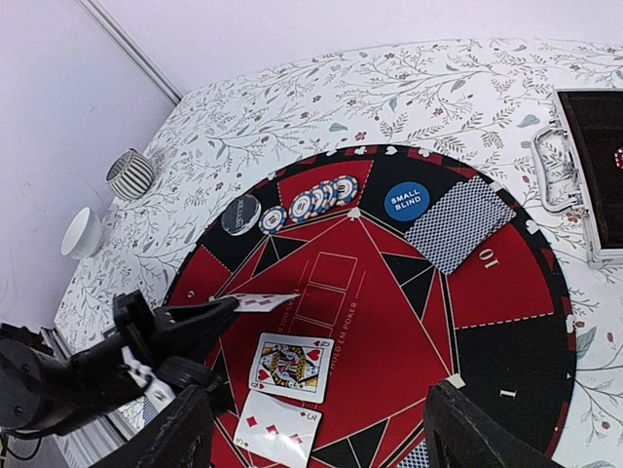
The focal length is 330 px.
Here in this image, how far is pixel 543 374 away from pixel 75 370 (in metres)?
0.364

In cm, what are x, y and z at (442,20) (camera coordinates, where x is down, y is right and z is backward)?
(-33.6, 20.6, -42.9)

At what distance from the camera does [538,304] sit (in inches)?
8.90

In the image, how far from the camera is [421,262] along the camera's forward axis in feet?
0.972

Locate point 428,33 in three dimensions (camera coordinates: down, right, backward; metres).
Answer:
(-0.327, 0.191, -0.460)

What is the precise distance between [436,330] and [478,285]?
53 millimetres

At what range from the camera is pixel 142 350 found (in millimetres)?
214

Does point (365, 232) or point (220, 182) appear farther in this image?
point (220, 182)

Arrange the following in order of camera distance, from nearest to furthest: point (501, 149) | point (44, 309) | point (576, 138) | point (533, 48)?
point (576, 138), point (501, 149), point (533, 48), point (44, 309)

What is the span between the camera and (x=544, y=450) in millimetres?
168

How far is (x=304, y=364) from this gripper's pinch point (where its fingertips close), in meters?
0.212

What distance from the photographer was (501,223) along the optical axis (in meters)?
0.272

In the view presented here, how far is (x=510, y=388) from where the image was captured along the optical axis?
20.6 centimetres

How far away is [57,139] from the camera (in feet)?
2.018

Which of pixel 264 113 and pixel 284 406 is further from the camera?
pixel 264 113

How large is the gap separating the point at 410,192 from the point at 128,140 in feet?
2.530

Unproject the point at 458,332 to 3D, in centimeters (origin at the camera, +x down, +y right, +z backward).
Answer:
(8.3, 12.0, -24.9)

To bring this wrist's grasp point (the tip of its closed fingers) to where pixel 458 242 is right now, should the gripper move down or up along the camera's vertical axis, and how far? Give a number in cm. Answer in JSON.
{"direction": "up", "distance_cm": 4.3}

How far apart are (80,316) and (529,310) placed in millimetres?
722

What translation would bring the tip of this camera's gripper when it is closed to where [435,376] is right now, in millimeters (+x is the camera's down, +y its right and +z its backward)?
(65, 98, -146)

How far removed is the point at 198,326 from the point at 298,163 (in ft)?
0.884

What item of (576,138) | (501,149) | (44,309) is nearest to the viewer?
(576,138)

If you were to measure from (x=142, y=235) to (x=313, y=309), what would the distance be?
0.396 meters

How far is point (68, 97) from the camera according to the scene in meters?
0.613

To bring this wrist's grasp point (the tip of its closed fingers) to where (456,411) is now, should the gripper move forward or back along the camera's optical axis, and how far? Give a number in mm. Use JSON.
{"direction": "back", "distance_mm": 21}

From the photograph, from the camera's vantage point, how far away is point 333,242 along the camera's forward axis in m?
0.353

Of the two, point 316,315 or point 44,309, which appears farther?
point 44,309
